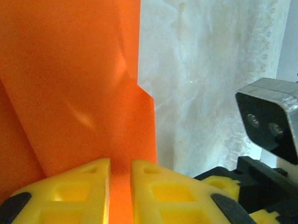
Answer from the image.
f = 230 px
To grasp the grey metal block near 276,125, the jaws have to slide right.
Along the gripper's own axes, the orange paper near 52,50 is offset from the fingertips by 20 mm left, 52 mm up and 5 mm back.
